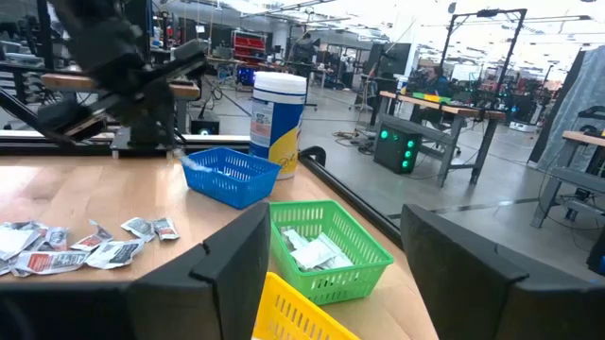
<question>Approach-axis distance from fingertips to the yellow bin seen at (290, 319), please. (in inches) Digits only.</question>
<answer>4.3</answer>
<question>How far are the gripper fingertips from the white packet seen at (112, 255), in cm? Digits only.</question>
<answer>36.0</answer>
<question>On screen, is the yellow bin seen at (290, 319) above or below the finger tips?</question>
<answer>below</answer>
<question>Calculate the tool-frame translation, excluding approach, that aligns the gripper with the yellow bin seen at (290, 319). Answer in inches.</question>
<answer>left 0.9, down 6.3</answer>
